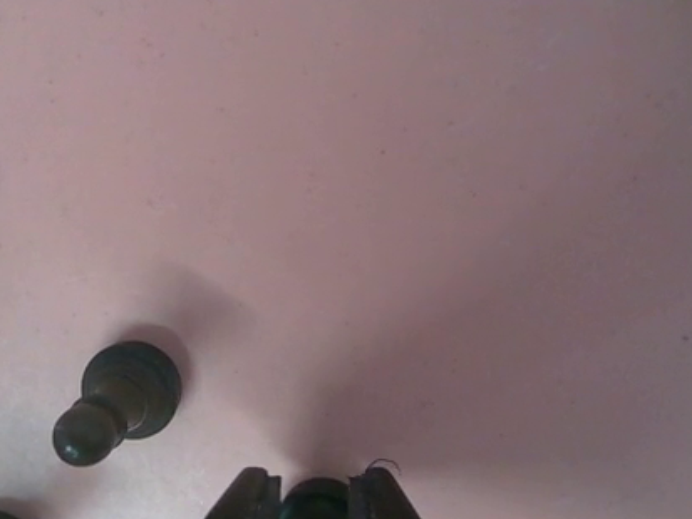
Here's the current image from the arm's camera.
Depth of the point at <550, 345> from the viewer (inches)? 3.9
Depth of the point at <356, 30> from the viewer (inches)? 3.7
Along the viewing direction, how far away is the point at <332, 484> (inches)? 4.1
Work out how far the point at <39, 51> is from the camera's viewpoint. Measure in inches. 3.8
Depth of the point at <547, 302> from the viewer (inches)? 3.8
